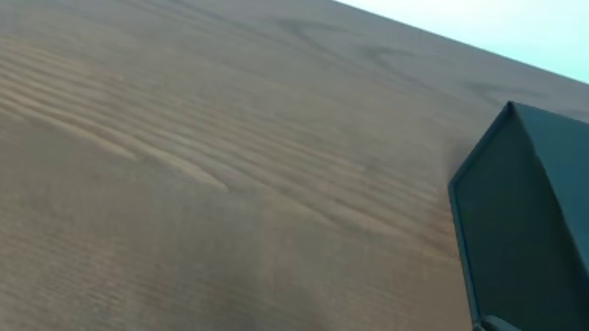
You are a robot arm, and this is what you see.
does the spot at pixel (x=113, y=319) sit closer to the lens than the spot at pixel (x=310, y=14) does
Answer yes or no.
yes
Straight-line distance, the spot at pixel (x=522, y=53) to the spot at pixel (x=585, y=233) (mm)?
approx. 431 mm
The spot at pixel (x=567, y=60) from the spot at pixel (x=310, y=14), distance (mm)?
approx. 312 mm
So how far is the spot at pixel (x=394, y=200) from the spot at pixel (x=113, y=319) (mm)?
approx. 210 mm
How far is the spot at pixel (x=522, y=53) from where the picture was taken (mm)?
approx. 633 mm
How much depth separates the spot at pixel (x=394, y=200) from the spot at pixel (x=567, y=60) (mm)?
approx. 264 mm
Find the depth of the spot at pixel (x=249, y=72). Give it in mm.
approx. 431 mm
